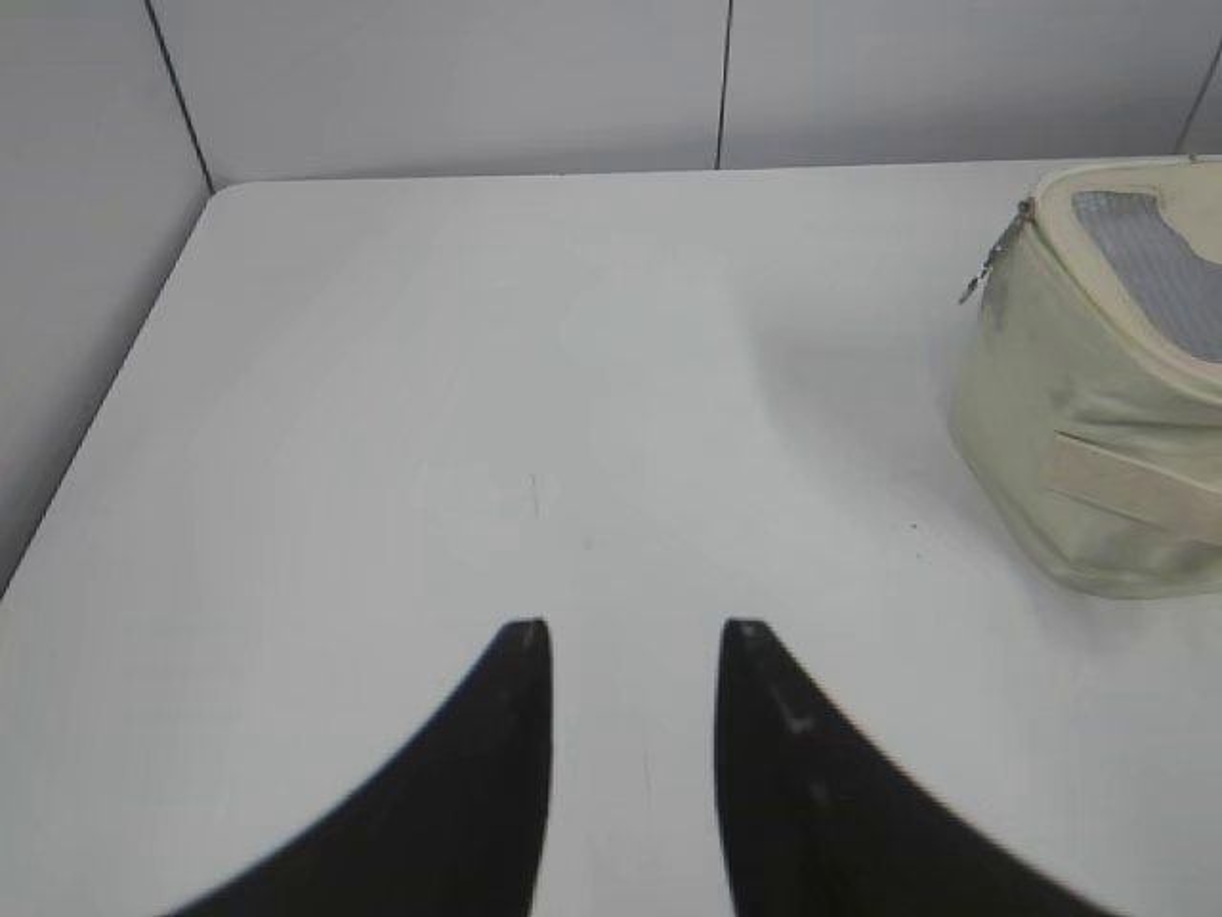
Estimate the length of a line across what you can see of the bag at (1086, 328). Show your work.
Real size: about 19.0 cm
Edges: (1086, 169), (1086, 591)
Size in pixels = 591 - 169 = 422 px
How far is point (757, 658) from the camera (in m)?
0.10
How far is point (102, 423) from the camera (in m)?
0.52
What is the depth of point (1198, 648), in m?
0.40
